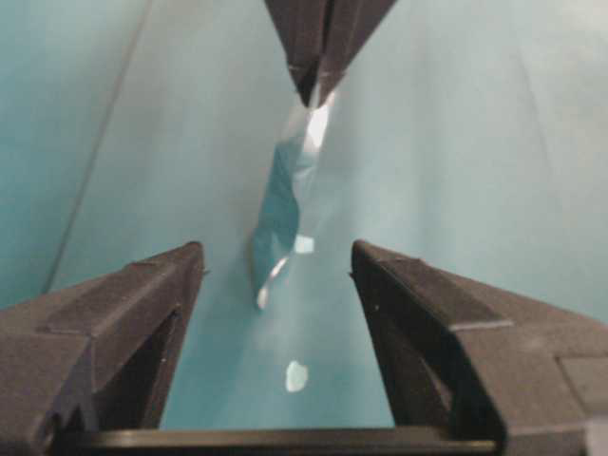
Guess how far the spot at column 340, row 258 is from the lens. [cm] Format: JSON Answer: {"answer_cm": 37.1}
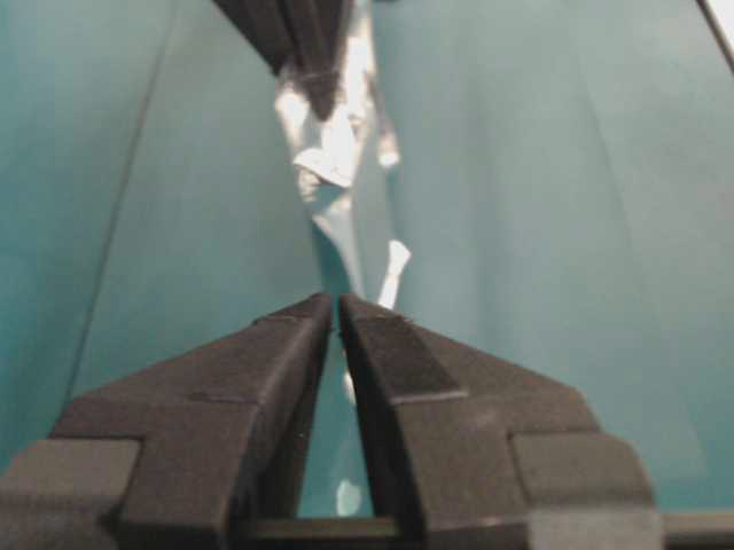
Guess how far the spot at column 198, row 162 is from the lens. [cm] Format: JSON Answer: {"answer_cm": 47.8}
